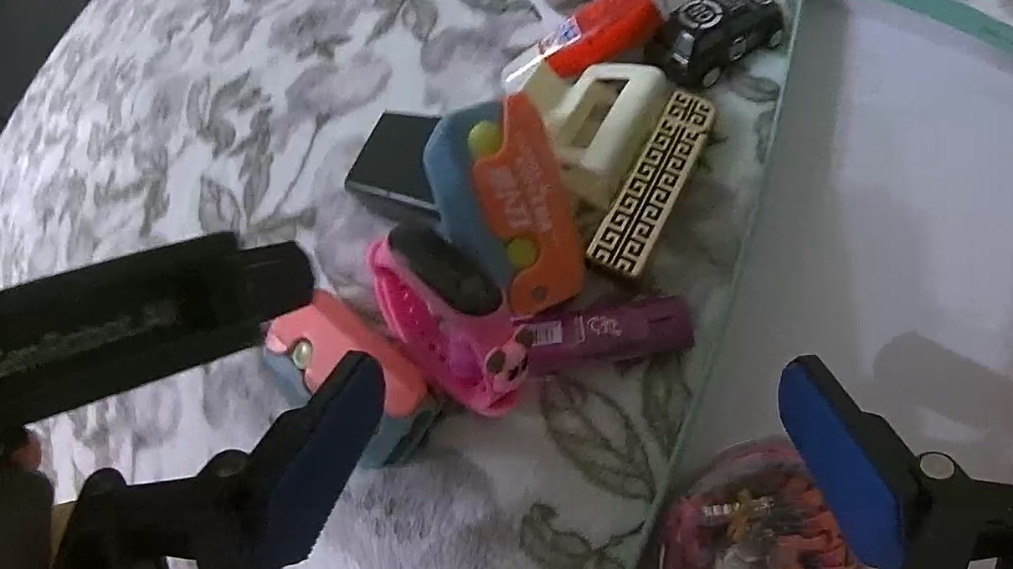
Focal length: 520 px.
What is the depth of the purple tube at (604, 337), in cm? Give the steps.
Physical span: about 1.9 cm
Edge pixels: (598, 304), (609, 360)
Span in the image = sqrt((609 - 598)^2 + (360 - 304)^2) = 57 px
Depth = focal length * physical span / span in the image = 520 * 1.9 / 57 = 17.3 cm
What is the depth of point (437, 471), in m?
0.158
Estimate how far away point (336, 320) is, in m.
0.164
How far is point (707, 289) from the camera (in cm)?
17.8
